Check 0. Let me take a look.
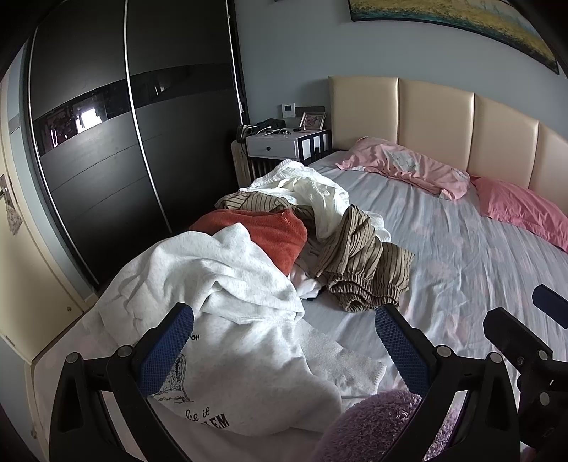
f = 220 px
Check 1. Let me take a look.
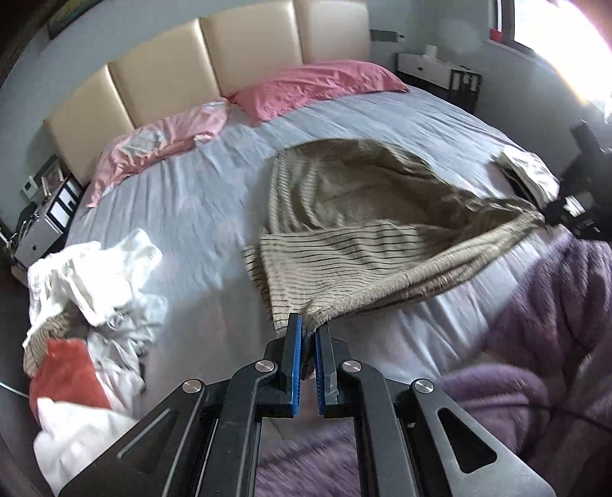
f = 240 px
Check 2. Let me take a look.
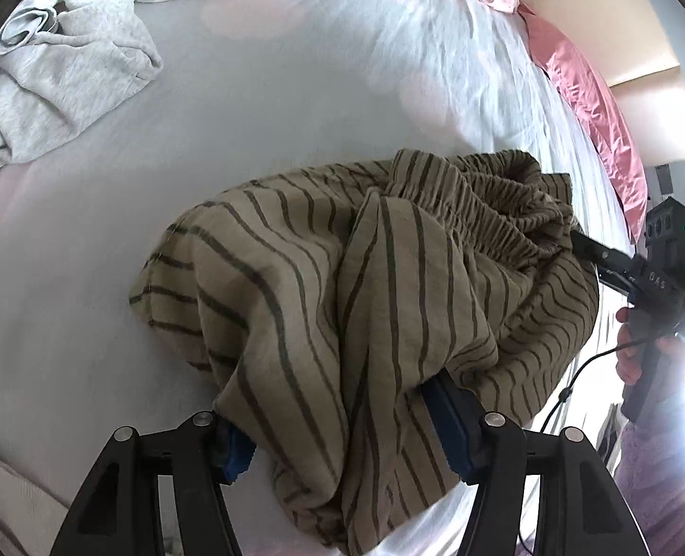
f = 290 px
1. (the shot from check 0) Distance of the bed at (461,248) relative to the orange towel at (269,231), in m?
0.55
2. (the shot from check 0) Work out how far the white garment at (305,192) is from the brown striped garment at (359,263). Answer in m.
0.25
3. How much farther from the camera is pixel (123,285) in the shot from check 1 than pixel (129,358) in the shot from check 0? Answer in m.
0.27
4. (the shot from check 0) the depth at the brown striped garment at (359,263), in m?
0.39
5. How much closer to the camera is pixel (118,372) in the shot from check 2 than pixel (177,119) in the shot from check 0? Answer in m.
1.14
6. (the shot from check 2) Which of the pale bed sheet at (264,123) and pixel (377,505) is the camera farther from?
pale bed sheet at (264,123)
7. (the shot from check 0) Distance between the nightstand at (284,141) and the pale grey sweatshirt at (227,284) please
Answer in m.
1.14
